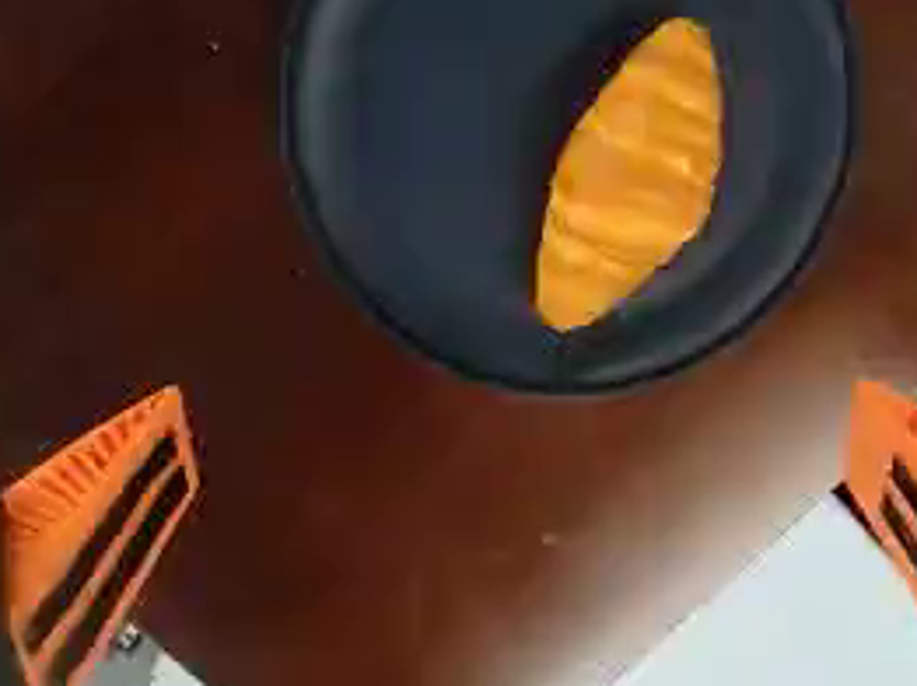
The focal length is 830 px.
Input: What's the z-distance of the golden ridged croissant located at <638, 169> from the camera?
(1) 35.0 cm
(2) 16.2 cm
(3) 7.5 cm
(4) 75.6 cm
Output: (1)
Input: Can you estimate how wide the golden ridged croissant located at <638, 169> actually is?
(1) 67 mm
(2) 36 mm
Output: (1)
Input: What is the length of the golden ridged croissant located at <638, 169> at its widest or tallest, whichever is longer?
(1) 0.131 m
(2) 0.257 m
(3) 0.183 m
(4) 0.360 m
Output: (1)
